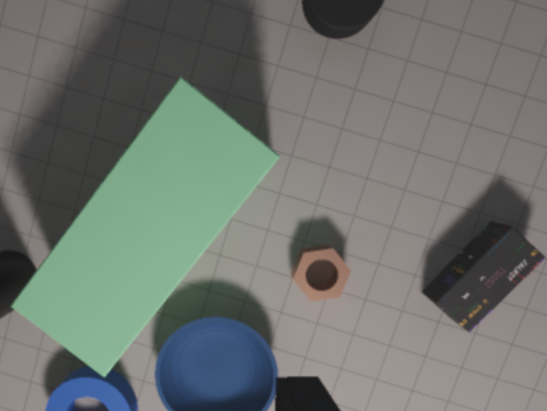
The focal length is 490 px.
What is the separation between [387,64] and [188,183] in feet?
0.512

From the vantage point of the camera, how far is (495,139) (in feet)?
1.088

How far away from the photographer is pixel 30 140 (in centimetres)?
31.4

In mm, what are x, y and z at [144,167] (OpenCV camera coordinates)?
(-66, -20, 248)

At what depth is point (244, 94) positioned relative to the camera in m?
0.320

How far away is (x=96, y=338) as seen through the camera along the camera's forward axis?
25.4cm

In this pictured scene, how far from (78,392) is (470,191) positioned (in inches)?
11.41

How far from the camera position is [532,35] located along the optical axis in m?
0.328

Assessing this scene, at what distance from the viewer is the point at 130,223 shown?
0.250 meters

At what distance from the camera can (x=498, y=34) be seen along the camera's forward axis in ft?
1.070

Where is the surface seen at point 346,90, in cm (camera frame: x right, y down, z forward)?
(4.5, -7.3, 32.4)

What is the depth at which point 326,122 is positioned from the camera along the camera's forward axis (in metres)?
0.325

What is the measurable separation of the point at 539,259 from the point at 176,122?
9.05 inches
